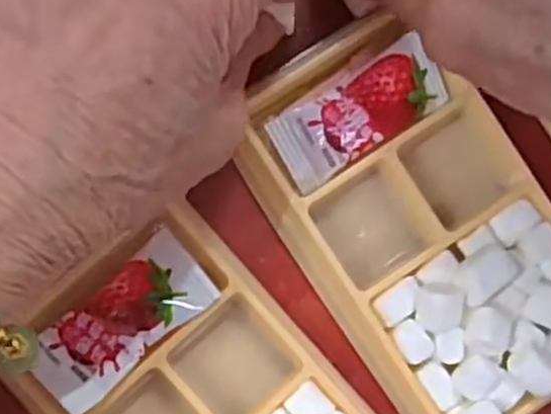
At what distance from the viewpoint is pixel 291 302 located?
24.5cm

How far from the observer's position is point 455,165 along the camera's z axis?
0.845ft

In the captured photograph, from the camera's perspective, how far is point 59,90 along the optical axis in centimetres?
16.5

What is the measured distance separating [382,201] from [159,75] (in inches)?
4.13

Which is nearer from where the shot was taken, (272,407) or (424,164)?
(272,407)

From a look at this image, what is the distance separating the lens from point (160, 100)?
17.1cm

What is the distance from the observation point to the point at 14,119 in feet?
0.53

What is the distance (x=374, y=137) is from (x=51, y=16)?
11.2 cm

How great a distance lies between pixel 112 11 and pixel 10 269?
0.06 metres

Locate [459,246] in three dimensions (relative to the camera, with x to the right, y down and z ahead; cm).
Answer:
(5.7, 1.3, 24.6)

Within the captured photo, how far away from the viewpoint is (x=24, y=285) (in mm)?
164

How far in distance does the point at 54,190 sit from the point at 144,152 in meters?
0.02

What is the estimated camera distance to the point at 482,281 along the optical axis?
23.3 centimetres

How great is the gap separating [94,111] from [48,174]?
0.054 feet

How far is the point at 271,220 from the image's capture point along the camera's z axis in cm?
24.5

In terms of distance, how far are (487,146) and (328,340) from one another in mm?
81

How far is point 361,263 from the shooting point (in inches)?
9.76

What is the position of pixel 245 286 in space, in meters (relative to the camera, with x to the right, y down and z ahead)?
(-0.009, 0.024, 0.231)

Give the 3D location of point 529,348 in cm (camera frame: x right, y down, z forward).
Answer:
(7.6, 4.3, 23.4)
